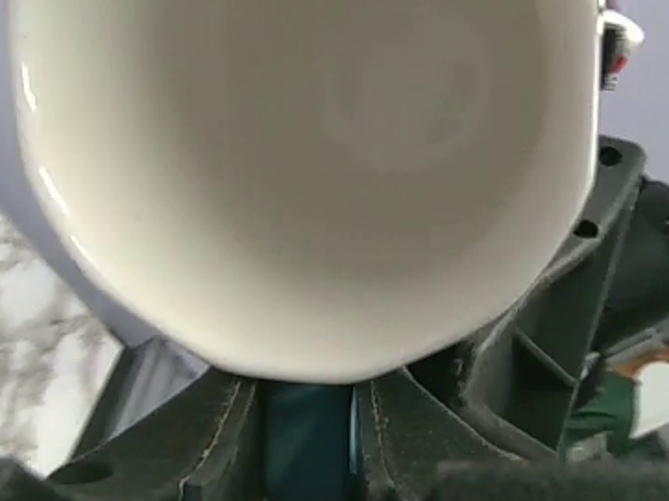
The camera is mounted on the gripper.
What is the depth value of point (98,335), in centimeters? Looks like 80.0 cm.
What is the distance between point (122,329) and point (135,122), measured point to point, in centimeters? Somewhere around 79.8 cm.
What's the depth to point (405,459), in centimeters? Somewhere near 7.7 cm.
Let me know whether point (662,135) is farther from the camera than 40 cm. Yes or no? Yes
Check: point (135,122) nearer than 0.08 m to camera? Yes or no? No
